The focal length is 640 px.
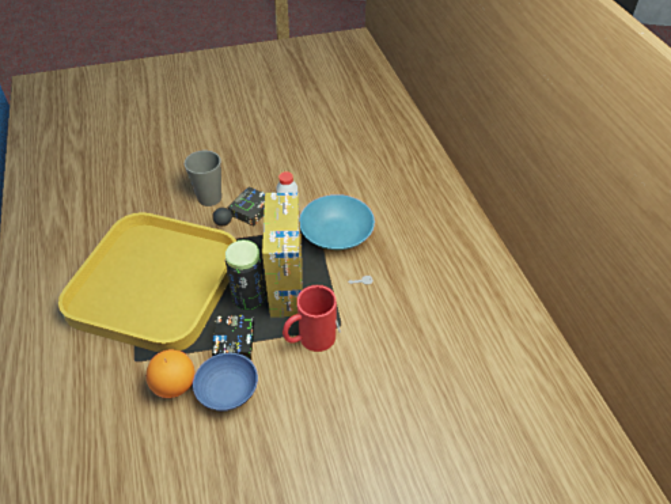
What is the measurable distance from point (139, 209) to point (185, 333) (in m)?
0.400

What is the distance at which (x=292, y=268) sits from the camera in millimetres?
1154

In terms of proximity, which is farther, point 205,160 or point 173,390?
point 205,160

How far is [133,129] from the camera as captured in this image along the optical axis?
5.436 feet

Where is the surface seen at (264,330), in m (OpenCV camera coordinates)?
(-0.138, 0.152, 1.242)

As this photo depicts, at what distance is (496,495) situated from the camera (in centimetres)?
102.9

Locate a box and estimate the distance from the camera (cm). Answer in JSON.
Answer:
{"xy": [249, 207], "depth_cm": 143.0}

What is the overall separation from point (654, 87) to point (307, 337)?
2.302 ft

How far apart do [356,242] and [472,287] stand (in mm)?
263

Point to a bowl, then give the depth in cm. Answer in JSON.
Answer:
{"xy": [337, 222], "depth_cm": 143.2}

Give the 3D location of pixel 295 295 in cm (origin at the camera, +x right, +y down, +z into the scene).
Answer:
(-7.6, 8.2, 121.3)

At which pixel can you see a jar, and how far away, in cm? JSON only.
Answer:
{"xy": [245, 275], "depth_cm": 118.8}

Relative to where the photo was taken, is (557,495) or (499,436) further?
(499,436)

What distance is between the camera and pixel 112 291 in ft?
4.273

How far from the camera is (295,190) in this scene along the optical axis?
139.6 cm

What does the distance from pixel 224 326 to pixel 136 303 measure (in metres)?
0.201

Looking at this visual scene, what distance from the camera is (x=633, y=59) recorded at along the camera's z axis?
875 millimetres

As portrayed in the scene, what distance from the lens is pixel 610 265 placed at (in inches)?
40.65

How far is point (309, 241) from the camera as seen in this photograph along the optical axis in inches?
55.06

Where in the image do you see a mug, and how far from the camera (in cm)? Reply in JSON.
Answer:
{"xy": [314, 326], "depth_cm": 114.8}
